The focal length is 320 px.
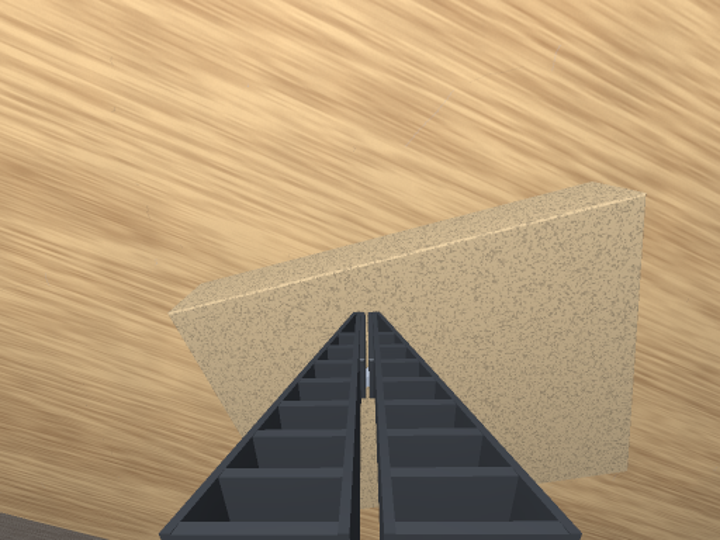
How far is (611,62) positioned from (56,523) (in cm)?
51.8

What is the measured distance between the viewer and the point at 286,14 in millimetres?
132

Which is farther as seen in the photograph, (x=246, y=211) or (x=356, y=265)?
(x=246, y=211)

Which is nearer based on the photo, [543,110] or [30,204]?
[543,110]

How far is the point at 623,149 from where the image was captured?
149 mm

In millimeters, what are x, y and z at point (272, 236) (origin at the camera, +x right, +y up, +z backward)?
(-48, 18, -171)

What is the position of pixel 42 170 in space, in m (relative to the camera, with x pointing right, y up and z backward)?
(-0.161, 0.050, -0.161)

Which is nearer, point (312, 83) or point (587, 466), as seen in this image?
point (312, 83)

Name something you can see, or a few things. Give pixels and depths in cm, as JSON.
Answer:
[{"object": "box", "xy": [471, 311], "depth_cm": 14.6}]

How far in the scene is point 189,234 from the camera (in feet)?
0.56

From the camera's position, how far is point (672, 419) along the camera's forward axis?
214 millimetres

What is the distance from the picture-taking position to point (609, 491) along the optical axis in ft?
0.80

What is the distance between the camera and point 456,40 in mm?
134

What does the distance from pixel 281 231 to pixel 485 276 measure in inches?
4.13

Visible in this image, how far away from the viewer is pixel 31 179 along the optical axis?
0.16 m

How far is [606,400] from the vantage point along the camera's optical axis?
165mm

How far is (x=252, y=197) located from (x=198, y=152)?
0.03 metres

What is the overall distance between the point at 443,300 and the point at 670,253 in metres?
0.13
